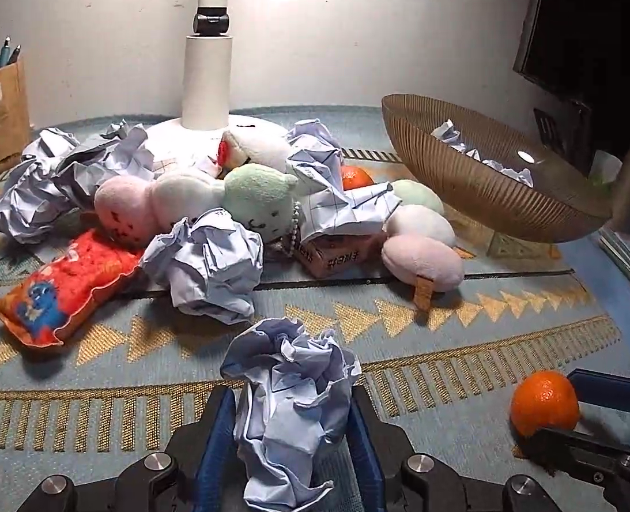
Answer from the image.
Let me know the depth of the patterned worktop at (x=0, y=415). Measure in cm. Leave out the unit. Answer: 10.0
Estimate how far from the lens the crumpled paper ball at (x=291, y=415) is. Measure in cm. Leave out the unit. Answer: 9.6
So how far away from us is the surface at (x=195, y=146) in this picture (cm)? Leave out the unit. Answer: 30.0
Judging from the image, how far is the patterned worktop at (x=0, y=415) from the crumpled paper ball at (x=291, y=415) (cm)? Leave out the unit. Answer: 13.7
